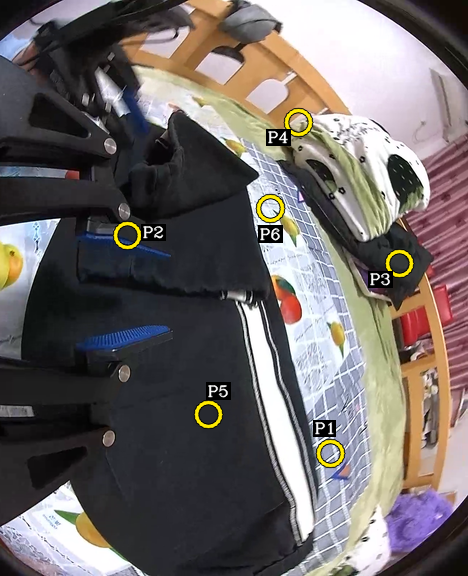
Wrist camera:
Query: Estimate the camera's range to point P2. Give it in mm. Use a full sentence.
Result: As far as I can tell, point P2 is 81 millimetres from the camera.
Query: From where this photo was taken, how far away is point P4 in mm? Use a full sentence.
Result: The depth at point P4 is 683 millimetres.
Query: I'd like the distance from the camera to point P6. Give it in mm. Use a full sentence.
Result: From the viewpoint of this photo, point P6 is 409 millimetres away.
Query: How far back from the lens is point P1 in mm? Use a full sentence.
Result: The range from the camera to point P1 is 264 millimetres.
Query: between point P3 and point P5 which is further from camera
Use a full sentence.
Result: Between point P3 and point P5, the one lying at greater depth is point P3.
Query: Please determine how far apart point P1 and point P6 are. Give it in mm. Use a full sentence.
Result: Taking depth into account, point P1 and point P6 are 464 millimetres apart.
